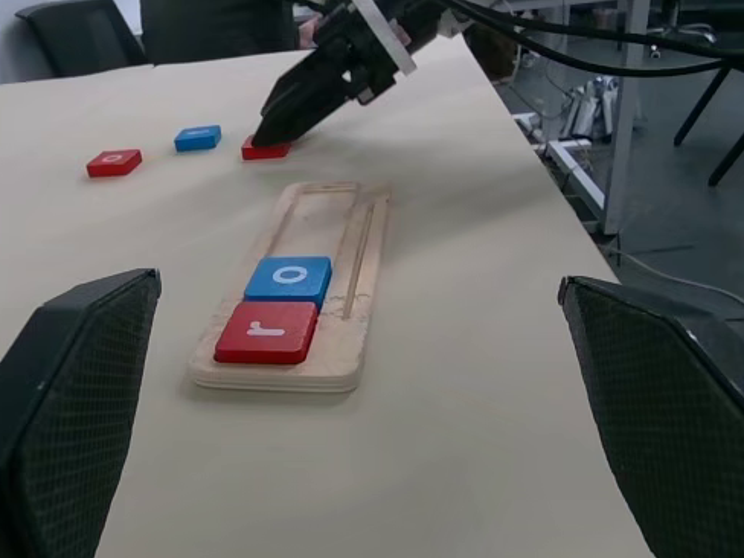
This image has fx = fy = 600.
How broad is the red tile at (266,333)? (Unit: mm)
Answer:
It's about 31 millimeters across.
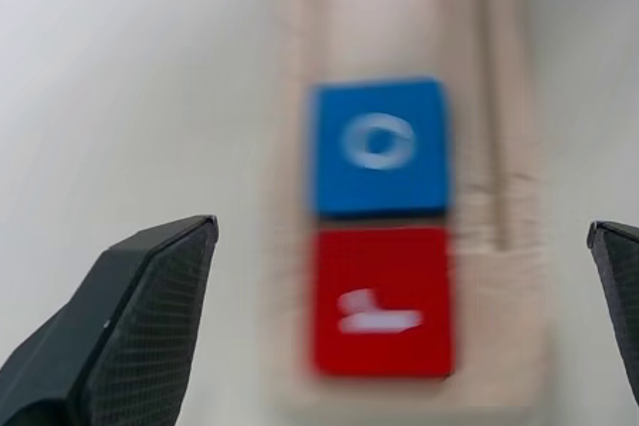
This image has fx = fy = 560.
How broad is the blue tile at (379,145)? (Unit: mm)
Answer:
It's about 34 millimeters across.
